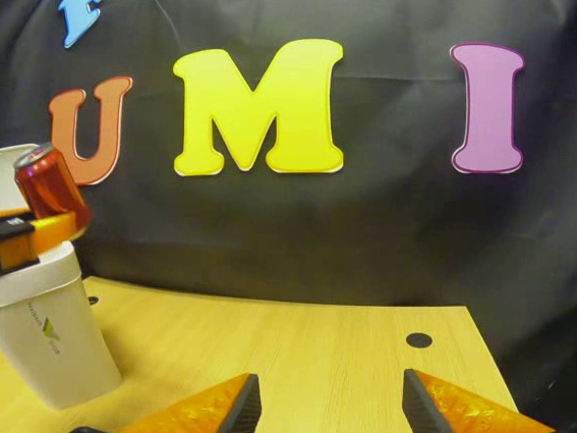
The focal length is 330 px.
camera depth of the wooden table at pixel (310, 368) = 51.6 centimetres
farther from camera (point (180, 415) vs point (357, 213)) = point (357, 213)
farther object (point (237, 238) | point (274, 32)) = point (237, 238)
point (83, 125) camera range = 67.3 centimetres
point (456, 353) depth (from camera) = 49.5 centimetres
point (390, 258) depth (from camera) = 62.0 centimetres
